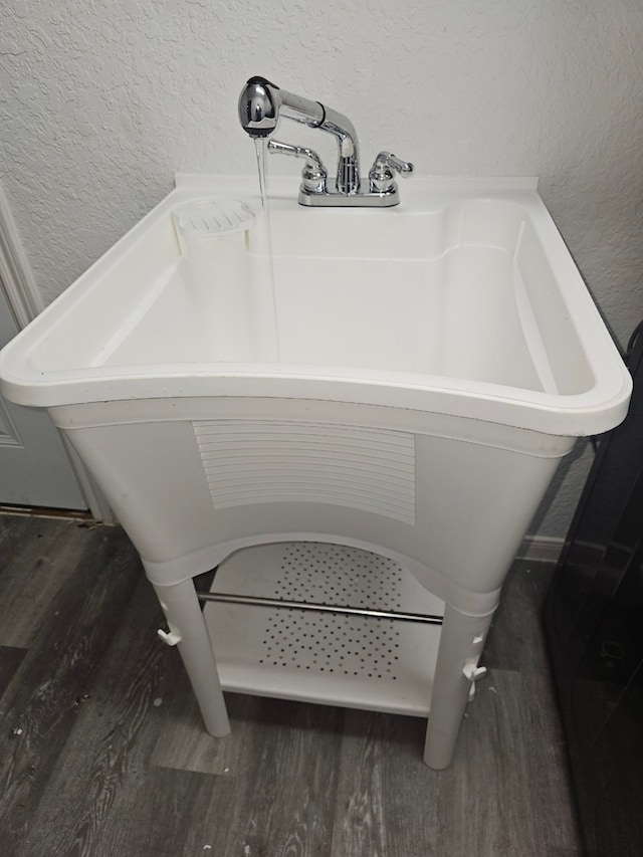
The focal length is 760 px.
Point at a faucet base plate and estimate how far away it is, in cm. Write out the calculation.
Pixel: (349, 199)
Endpoints: (299, 198), (399, 199)
Span in the image = sqrt((399 - 299)^2 + (199 - 198)^2) = 100 px
Real span ≈ 14.5 cm
Depth = focal length * real span / span in the image = 760 * 14.5 / 100 = 110.2 cm
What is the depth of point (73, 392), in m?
0.766
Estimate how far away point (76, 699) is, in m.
1.349
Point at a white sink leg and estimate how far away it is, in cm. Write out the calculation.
Pixel: (452, 682)
Endpoints: (436, 769), (466, 616)
Span in the image = sqrt((466 - 436)^2 + (769 - 616)^2) = 156 px
Real span ≈ 21.7 cm
Depth = focal length * real span / span in the image = 760 * 21.7 / 156 = 105.7 cm
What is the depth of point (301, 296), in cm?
114.7
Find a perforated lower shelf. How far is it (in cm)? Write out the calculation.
Pixel: (325, 636)
Endpoints: (208, 604), (435, 656)
Span in the image = sqrt((435 - 208)^2 + (656 - 604)^2) = 233 px
Real span ≈ 38.6 cm
Depth = focal length * real span / span in the image = 760 * 38.6 / 233 = 125.9 cm
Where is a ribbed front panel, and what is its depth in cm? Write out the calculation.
Pixel: (308, 464)
Endpoints: (202, 454), (413, 476)
Span in the image = sqrt((413 - 202)^2 + (476 - 454)^2) = 212 px
Real span ≈ 23.7 cm
Depth = focal length * real span / span in the image = 760 * 23.7 / 212 = 85.0 cm
